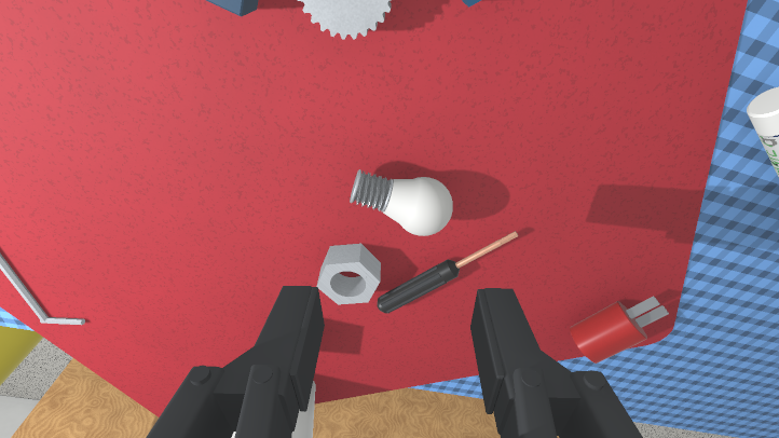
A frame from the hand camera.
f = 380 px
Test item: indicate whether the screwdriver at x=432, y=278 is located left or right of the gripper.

right

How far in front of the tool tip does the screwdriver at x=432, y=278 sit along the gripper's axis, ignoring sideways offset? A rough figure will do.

8 cm

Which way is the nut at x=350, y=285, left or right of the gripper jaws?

left

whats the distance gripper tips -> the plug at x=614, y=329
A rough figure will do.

18 cm

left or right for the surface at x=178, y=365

left

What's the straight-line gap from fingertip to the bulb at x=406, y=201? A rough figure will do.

7 cm

